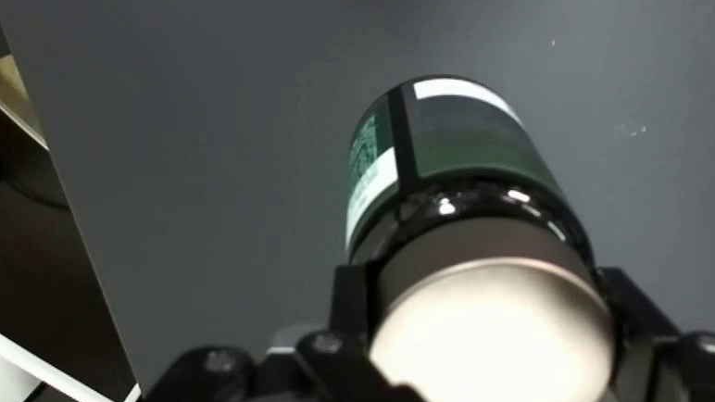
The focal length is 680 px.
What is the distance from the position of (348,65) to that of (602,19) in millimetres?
164

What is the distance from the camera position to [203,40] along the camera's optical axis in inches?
18.73

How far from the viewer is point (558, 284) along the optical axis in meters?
0.14

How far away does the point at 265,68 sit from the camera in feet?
1.56

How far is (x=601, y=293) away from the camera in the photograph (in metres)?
0.15

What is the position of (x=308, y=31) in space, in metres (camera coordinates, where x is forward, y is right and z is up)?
(0.462, -0.033, 0.113)

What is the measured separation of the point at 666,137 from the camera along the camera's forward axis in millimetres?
451

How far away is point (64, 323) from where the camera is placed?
1.09m

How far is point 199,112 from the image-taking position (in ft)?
1.63

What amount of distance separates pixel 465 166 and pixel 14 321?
1052 mm

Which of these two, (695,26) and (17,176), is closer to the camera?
(695,26)

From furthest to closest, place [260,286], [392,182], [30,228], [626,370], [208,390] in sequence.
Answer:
[30,228]
[260,286]
[392,182]
[626,370]
[208,390]

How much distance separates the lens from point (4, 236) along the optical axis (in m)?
1.33

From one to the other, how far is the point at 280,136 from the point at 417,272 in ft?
1.20

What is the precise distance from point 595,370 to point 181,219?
1.424ft

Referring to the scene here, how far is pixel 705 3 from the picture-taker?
1.371 ft

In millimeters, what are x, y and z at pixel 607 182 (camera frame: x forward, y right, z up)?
(469, 172, 12)

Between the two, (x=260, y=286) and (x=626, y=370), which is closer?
(x=626, y=370)

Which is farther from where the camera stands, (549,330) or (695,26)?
(695,26)

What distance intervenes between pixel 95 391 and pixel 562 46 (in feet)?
2.79

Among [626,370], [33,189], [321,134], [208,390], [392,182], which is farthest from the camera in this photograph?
[33,189]

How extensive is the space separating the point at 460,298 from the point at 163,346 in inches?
19.64

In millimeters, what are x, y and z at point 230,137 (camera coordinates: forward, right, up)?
(500, -93, 46)
